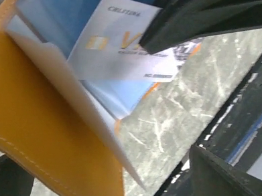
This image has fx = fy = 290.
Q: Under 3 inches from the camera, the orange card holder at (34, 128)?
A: no
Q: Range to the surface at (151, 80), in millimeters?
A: I'd estimate 192 millimeters.
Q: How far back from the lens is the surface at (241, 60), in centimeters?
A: It's roughly 24.9 centimeters from the lens.
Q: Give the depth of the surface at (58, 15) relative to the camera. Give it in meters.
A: 0.137 meters.
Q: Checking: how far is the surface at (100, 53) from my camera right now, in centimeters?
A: Depth: 15.2 centimeters.
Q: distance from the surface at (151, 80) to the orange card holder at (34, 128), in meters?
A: That's roughly 0.102 meters.
